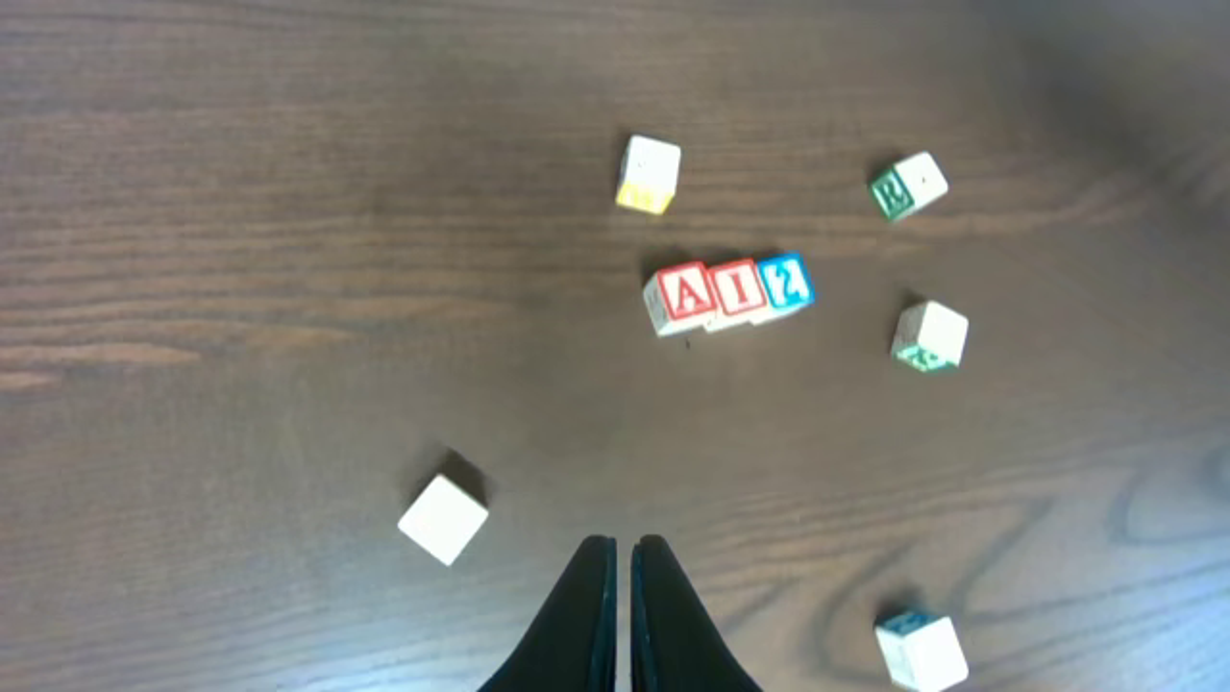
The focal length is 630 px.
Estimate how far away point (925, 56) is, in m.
0.470
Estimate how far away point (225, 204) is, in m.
0.331
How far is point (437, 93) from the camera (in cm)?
37.4
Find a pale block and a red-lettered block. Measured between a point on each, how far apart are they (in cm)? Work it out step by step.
Pale block: at (919, 646), depth ≈ 32.6 cm
Red-lettered block: at (681, 300), depth ≈ 34.3 cm
Gap in the image plane ≈ 22.1 cm
Depth gap = 34.3 − 32.6 = 1.7 cm
Distance = √(gap in the image plane² + depth gap²) = √(22.1² + 1.7²) = 22.2 cm
